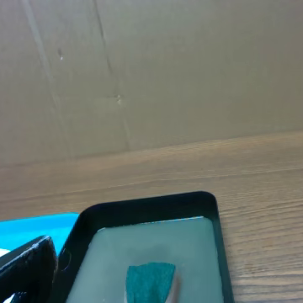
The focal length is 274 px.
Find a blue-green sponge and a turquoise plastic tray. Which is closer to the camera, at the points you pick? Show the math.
Blue-green sponge: pixel (150, 282), depth ~ 26.5 cm
Turquoise plastic tray: pixel (11, 227), depth ~ 41.7 cm
Comparison: 26.5 < 41.7
Closer to the camera: blue-green sponge
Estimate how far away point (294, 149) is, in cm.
54.0
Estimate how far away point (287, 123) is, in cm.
62.2
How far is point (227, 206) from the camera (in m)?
0.408
